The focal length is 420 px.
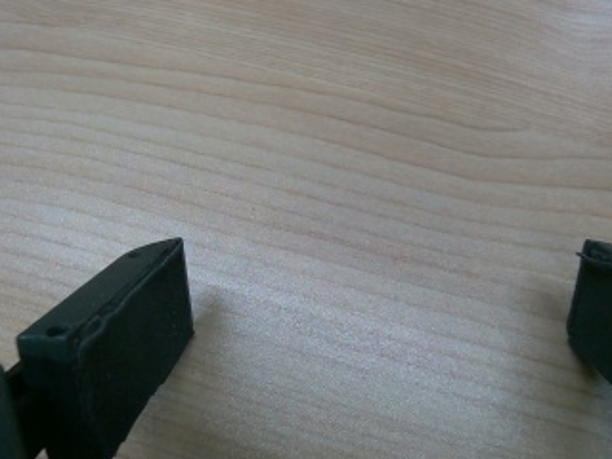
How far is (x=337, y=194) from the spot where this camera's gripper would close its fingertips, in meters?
0.020

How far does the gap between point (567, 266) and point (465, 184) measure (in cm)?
3.4

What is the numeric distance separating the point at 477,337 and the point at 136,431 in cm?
8.0

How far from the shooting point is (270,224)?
4.49 inches

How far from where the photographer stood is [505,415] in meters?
0.088

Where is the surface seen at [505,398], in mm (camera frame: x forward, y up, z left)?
(90, -38, -45)

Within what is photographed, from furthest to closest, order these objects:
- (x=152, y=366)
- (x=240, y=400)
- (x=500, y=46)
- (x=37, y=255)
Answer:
(x=500, y=46) → (x=37, y=255) → (x=240, y=400) → (x=152, y=366)

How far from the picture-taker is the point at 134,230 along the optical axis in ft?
0.382

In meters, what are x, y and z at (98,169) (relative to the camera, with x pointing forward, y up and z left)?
(0.126, 0.018, 0.060)

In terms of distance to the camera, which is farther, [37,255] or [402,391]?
[37,255]

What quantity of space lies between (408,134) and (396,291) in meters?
0.049

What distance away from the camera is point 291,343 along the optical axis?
0.100 m

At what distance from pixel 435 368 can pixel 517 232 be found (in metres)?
0.043

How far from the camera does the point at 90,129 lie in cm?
13.3

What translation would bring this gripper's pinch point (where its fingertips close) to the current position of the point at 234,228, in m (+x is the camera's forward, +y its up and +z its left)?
(0.003, 0.007, 0.038)

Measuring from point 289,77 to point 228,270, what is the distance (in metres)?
0.068

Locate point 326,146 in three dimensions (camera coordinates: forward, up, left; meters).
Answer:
(0.124, 0.025, -0.006)

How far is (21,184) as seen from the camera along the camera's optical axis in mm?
126

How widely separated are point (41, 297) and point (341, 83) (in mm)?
104

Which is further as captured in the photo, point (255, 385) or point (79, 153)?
point (79, 153)

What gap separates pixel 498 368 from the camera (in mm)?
92

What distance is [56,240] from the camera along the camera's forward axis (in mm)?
117

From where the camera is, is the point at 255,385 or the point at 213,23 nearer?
the point at 255,385

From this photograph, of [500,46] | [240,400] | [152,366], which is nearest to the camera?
[152,366]

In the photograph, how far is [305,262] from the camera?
0.355 ft

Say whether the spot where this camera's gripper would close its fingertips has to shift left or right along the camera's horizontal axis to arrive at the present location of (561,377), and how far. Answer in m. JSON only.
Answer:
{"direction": "right", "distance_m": 0.040}

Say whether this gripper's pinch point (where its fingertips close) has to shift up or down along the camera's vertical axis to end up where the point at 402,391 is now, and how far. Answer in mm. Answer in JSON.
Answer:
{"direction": "down", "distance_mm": 30}
